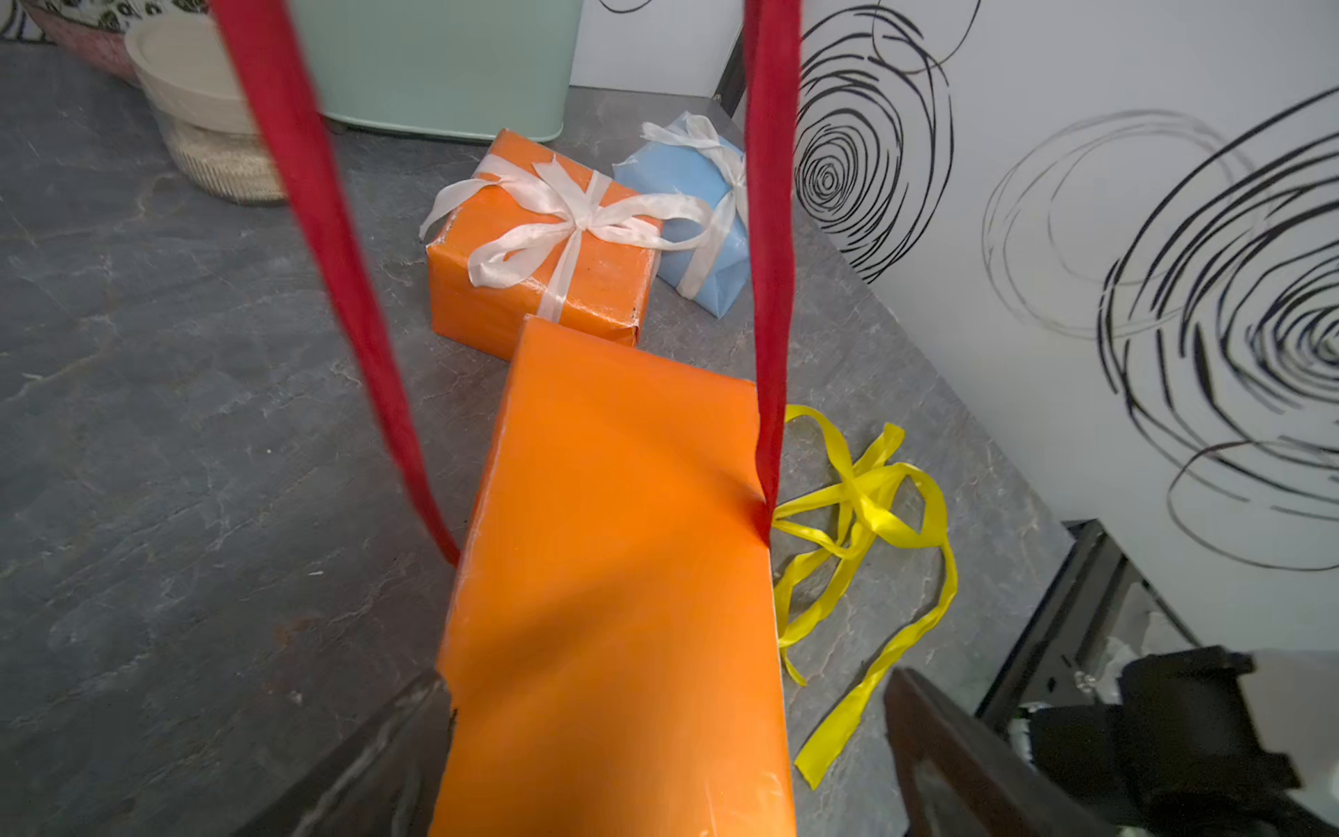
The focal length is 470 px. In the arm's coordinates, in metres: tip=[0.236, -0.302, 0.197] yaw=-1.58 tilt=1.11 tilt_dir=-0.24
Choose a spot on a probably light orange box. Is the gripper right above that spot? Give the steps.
Probably light orange box: pixel (623, 543)
Going straight down, the gripper lands at: (581, 710)
Gap right in the image ≈ 0.011 m
Gap up in the image ≈ 0.049 m
Image right, in the arm's axes = (cos(yaw), sin(yaw)) = (cos(-1.58), sin(-1.58)) = (-0.009, -1.000)
Image up, in the arm's axes = (-sin(yaw), cos(yaw)) = (1.000, -0.009)
Move = gap right * image right + gap up * image up = 0.011 * (-0.009, -1.000) + 0.049 * (1.000, -0.009) = (0.049, -0.011) m
Target = tip + move = (0.236, -0.302) + (0.049, -0.011) = (0.285, -0.313) m
Length of the move = sqrt(0.049^2 + (-0.011)^2) = 0.050 m
Lined up (within 0.02 m)? 0.050 >= 0.02, so no
